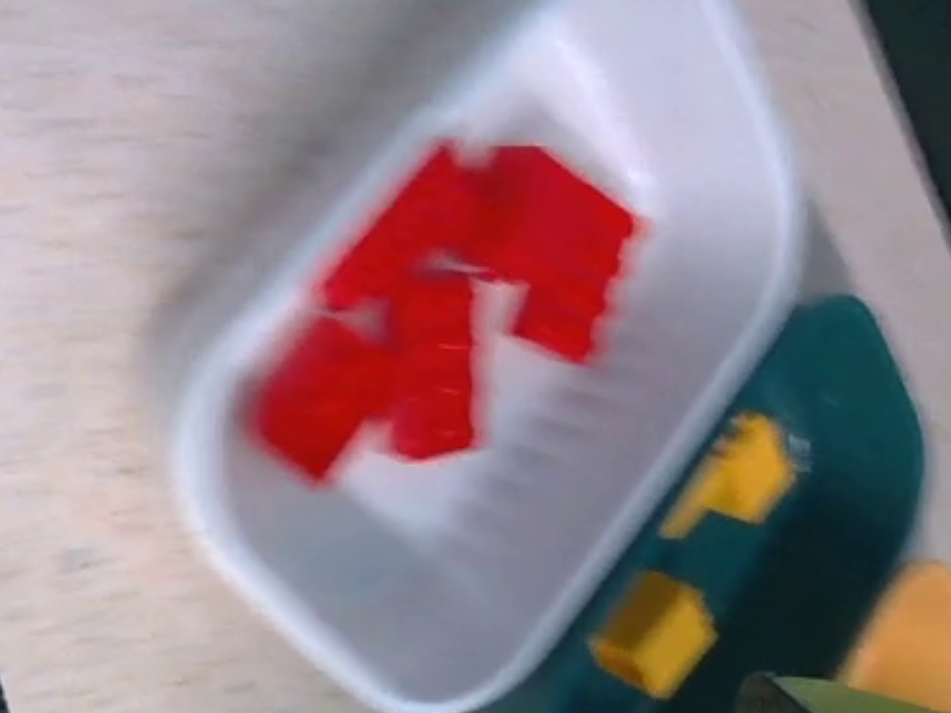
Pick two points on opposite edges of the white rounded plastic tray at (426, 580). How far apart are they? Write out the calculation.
True span ≈ 16.5 cm
Edges: (349, 155), (673, 480)
Span in pixels = √((673 − 349)² + (480 − 155)²) = 459 px
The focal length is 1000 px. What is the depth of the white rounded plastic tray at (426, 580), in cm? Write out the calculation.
Distance = focal length × true span ÷ span in pixels = 1000 × 16.5 ÷ 459 = 35.9 cm
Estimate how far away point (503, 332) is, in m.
0.385
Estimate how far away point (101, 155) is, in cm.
28.8
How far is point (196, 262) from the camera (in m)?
0.311
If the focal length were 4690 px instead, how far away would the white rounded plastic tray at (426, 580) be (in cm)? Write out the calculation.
Distance = focal length × true span ÷ span in pixels = 4690 × 16.5 ÷ 459 = 168.6 cm
